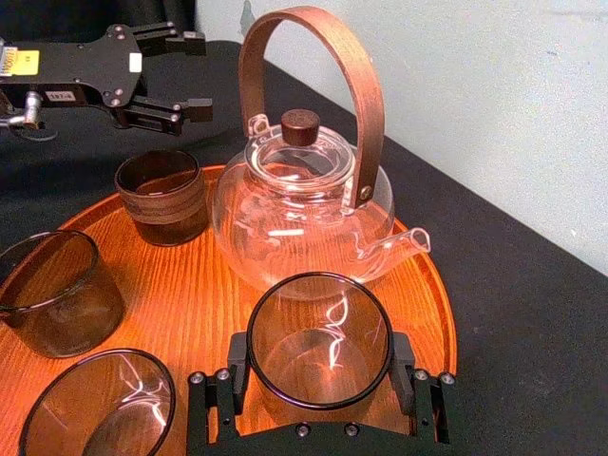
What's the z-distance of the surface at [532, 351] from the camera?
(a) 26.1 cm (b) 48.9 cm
a
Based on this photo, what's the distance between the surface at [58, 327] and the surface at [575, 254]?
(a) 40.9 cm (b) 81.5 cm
a
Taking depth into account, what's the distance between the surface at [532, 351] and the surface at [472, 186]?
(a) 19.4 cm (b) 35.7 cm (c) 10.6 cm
a
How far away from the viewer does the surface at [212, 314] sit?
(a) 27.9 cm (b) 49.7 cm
a
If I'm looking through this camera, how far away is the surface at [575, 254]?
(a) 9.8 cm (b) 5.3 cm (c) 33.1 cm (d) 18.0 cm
c
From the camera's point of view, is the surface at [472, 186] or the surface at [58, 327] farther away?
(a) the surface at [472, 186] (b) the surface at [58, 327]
a
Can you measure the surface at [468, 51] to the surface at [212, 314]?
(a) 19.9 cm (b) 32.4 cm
b
